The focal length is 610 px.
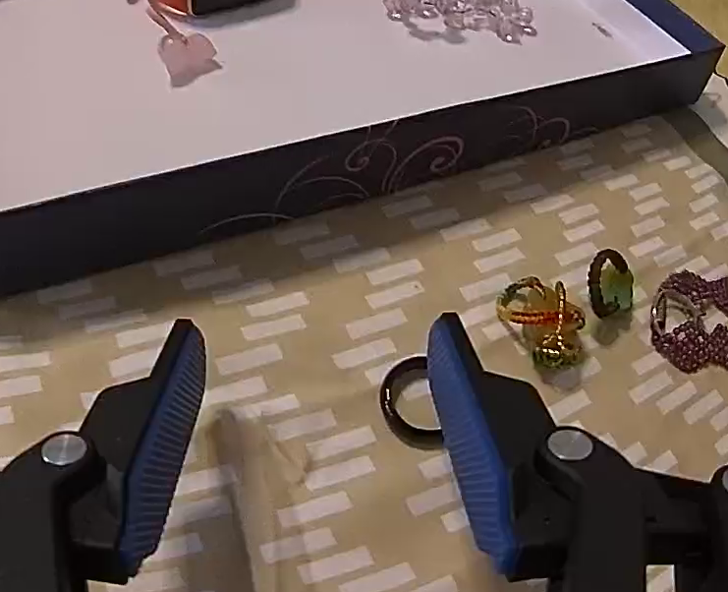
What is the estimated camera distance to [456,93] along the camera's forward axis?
0.712ft

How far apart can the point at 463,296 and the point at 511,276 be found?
1.7 centimetres

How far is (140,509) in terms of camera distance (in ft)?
0.257

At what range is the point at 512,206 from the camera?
0.190 meters

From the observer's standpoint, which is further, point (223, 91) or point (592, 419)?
point (223, 91)

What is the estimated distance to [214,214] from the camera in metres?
0.156

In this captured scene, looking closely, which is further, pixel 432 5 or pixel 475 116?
pixel 432 5

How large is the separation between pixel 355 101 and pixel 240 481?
0.447 ft

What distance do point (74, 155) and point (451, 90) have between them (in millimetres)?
138

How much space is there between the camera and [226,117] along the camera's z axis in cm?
19.4

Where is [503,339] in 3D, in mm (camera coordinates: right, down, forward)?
(38, 13, 162)

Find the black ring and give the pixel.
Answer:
(408,400)

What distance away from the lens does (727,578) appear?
0.196 feet

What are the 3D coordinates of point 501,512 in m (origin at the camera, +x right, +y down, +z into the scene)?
(0.019, 0.030, 0.078)

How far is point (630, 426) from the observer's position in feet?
0.497

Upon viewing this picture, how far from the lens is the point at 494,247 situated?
0.180 meters

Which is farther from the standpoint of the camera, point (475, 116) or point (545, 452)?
point (475, 116)

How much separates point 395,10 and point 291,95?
0.074 meters

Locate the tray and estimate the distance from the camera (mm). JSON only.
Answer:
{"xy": [309, 184], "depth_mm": 163}
